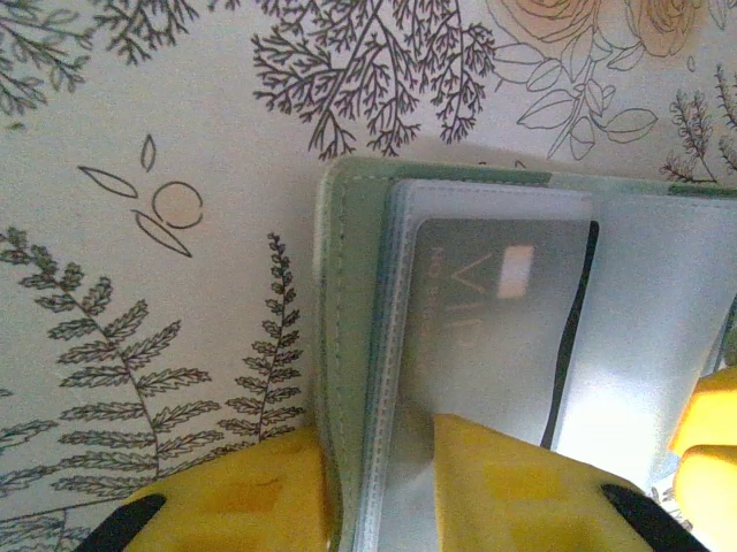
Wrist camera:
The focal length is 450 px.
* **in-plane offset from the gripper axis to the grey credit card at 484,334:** right: 0.8 inches, up: 0.8 inches
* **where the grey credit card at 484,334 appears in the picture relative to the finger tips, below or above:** above
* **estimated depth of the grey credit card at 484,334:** 3.7 inches
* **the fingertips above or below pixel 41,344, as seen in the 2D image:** below
